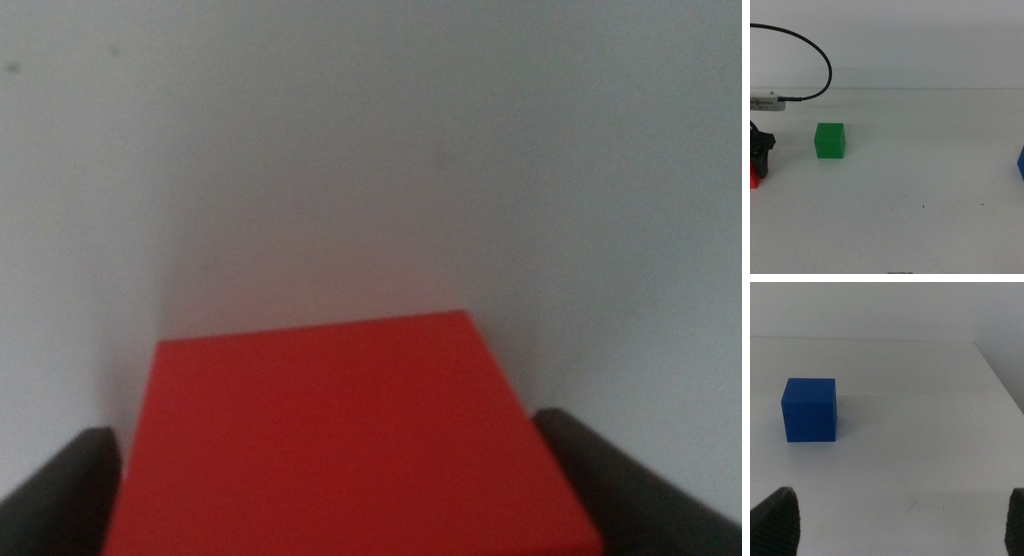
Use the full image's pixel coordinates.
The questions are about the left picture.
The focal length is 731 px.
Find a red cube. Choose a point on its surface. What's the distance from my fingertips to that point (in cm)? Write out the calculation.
Where the fingertips would meet: at (329, 482), depth ≈ 11.9 cm
Red cube: at (346, 453), depth ≈ 9.5 cm
Ahead = object depth − fingertip depth = 9.5 − 11.9 = -2.4 cm
Right of the fingertips ≈ 0.1 cm
Down from the fingertips ≈ -1.0 cm
Total distance = √(ahead² + right² + down²) = √((-2.4)² + 0.1² + (-1.0)²) = 2.6 cm
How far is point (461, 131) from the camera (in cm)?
11.3
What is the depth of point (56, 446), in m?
0.130
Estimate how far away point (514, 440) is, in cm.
9.9
